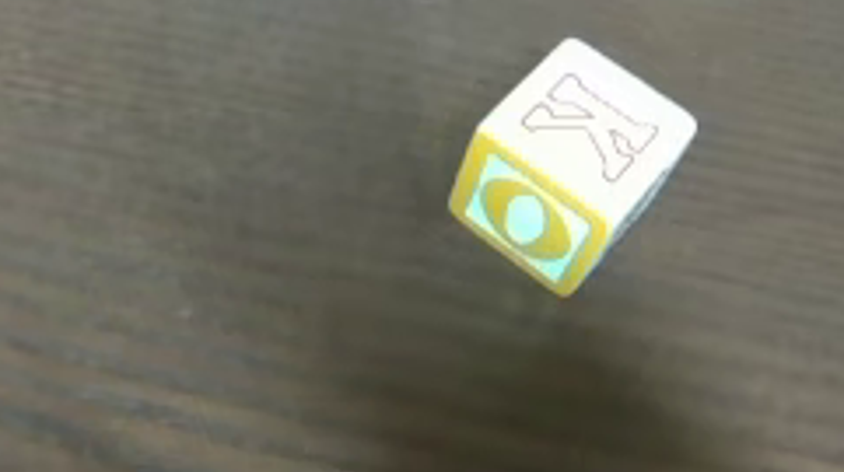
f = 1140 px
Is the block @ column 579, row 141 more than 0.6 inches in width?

Yes.

